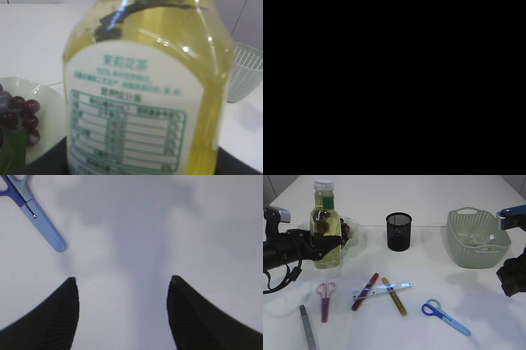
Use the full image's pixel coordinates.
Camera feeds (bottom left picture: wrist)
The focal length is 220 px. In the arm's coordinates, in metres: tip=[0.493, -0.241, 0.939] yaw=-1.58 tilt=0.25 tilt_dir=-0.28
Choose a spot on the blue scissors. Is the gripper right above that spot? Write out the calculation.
Blue scissors: at (24, 201)
Where the gripper would land: (111, 235)
Gap right in the picture ≈ -0.099 m
Gap up in the picture ≈ 0.041 m
Picture right, in the arm's axes = (cos(yaw), sin(yaw)) = (cos(-1.58), sin(-1.58)) = (-0.009, -1.000)
Picture up, in the arm's axes = (-sin(yaw), cos(yaw)) = (1.000, -0.009)
Move = gap right × picture right + gap up × picture up = -0.099 × (-0.009, -1.000) + 0.041 × (1.000, -0.009) = (0.042, 0.099) m
Goal = tip + move = (0.493, -0.241) + (0.042, 0.099) = (0.535, -0.142) m
Distance to move = √(0.042² + 0.099²) = 0.108 m
Lined up (within 0.02 m)? 0.108 ≥ 0.02, so no
